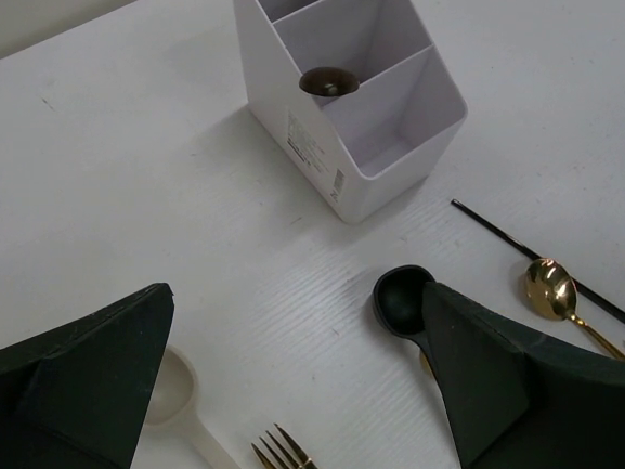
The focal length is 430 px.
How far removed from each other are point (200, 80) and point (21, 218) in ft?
0.586

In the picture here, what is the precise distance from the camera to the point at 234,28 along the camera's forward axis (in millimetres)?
393

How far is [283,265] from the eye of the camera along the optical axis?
30.5 cm

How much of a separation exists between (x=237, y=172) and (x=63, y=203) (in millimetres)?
131

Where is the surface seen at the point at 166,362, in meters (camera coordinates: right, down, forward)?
(-0.090, 0.078, 0.256)

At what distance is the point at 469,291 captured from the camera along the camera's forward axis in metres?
0.307

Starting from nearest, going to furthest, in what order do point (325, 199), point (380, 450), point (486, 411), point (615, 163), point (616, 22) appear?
point (486, 411) → point (380, 450) → point (325, 199) → point (615, 163) → point (616, 22)

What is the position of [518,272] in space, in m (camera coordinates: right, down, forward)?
(0.154, 0.028, 0.315)

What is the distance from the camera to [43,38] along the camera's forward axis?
0.379 meters

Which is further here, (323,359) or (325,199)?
(325,199)

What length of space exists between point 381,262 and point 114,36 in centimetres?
31.0

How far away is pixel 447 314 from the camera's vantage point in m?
0.124

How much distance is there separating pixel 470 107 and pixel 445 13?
116 mm

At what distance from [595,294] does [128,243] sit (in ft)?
1.132

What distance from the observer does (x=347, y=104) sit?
266 mm

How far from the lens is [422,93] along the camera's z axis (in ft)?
0.992

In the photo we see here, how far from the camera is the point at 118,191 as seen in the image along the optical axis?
1.053 feet

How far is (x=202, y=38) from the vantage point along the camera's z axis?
1.268ft

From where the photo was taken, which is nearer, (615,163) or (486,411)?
(486,411)

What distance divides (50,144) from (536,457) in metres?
0.374

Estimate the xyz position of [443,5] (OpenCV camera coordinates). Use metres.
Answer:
(0.130, -0.227, 0.424)

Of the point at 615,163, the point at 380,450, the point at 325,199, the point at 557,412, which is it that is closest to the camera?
the point at 557,412

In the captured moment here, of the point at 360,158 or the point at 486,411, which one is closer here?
the point at 486,411
